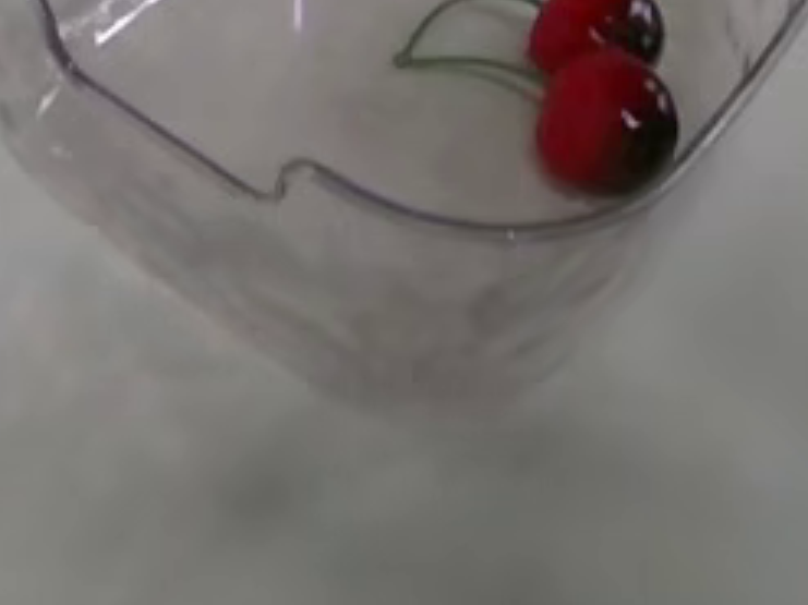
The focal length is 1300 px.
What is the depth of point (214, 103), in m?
0.298
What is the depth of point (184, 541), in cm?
23.2
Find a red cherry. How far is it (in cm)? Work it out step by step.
Location: (610, 119)
Endpoints: (544, 162), (665, 89)
Apparent size = √((665 − 544)² + (162 − 89)²) = 141 px
Actual size ≈ 3.0 cm
Distance from the camera = focal length × actual size / apparent size = 1300 × 3.0 / 141 = 27.7 cm
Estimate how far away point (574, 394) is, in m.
0.259
